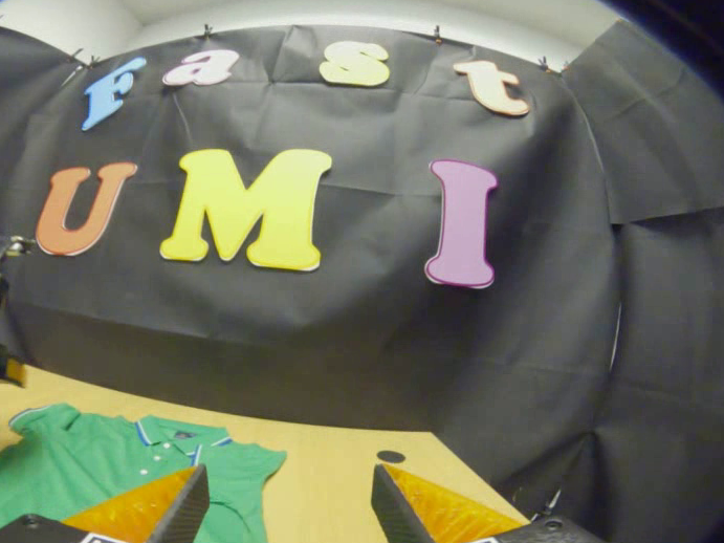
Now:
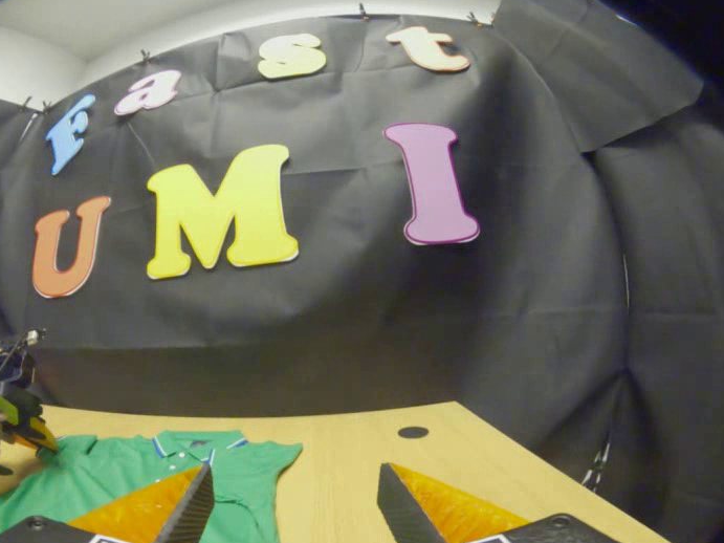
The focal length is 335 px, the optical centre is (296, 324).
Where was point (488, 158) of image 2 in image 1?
[520, 211]
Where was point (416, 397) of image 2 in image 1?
[395, 423]
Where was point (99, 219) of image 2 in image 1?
[120, 185]
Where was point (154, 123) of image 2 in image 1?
[201, 100]
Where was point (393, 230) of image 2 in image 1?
[415, 263]
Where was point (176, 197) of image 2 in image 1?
[207, 181]
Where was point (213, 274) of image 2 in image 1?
[228, 267]
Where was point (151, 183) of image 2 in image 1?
[184, 161]
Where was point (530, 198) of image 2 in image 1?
[547, 257]
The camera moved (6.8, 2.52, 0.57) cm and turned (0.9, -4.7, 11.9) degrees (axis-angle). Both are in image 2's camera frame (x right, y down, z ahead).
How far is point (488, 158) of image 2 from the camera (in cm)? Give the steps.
Match in image 1: (520, 211)
Lens distortion: too large to triangulate
Depth by eye ≈ 56.2 cm
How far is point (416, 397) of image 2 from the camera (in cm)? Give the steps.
Match in image 1: (395, 423)
Lens distortion: too large to triangulate
Depth by eye ≈ 67.3 cm
